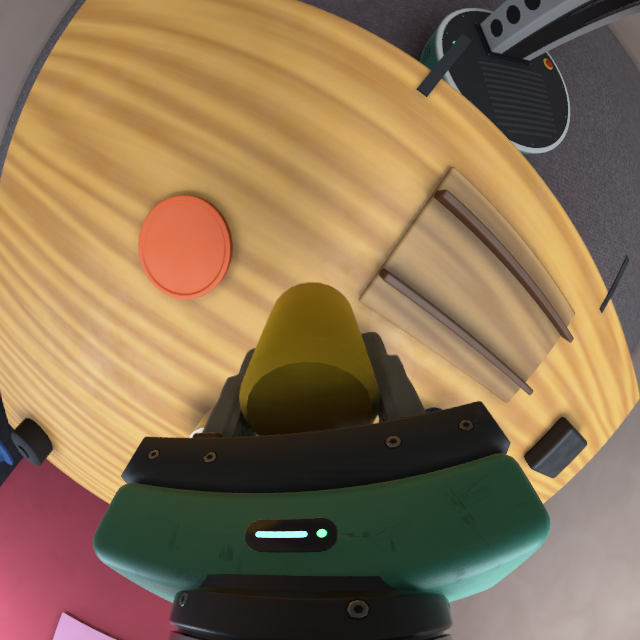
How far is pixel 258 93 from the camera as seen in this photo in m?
0.214

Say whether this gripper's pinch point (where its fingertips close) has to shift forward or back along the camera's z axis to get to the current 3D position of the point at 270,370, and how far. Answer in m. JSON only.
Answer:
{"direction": "back", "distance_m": 0.069}

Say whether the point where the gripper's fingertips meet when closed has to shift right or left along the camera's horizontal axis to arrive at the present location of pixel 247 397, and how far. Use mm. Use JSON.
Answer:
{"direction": "left", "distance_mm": 23}

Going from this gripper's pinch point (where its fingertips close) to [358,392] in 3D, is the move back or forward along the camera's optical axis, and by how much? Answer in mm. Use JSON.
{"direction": "back", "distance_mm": 66}

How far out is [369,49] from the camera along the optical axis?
0.194m

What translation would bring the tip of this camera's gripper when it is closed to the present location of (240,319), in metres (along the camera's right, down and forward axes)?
(-0.085, -0.021, 0.142)

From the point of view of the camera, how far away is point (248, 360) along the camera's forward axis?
14.7 centimetres

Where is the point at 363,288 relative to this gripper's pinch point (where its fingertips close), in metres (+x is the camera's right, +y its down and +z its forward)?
(0.049, -0.054, 0.131)

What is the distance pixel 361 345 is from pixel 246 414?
0.181 feet

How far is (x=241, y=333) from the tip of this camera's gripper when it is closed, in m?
0.172

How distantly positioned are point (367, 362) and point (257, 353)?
0.043m

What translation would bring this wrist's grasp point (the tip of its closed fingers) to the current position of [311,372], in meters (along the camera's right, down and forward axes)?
(0.000, -0.003, -0.069)

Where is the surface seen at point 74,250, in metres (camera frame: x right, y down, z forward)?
(-0.327, -0.093, 0.265)

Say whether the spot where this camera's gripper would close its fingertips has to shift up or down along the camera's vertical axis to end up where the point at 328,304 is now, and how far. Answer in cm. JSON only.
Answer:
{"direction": "up", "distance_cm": 2.8}

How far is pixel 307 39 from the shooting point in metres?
0.189

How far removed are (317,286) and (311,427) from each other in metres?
0.087

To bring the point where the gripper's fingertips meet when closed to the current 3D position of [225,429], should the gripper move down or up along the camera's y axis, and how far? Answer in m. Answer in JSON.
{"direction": "down", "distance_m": 0.021}

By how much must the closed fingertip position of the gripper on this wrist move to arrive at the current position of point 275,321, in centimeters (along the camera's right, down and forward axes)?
(-1.7, -2.0, -3.5)

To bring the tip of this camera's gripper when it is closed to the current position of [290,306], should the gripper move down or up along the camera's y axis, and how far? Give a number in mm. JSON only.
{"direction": "up", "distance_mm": 27}

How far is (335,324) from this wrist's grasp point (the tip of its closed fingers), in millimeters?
51
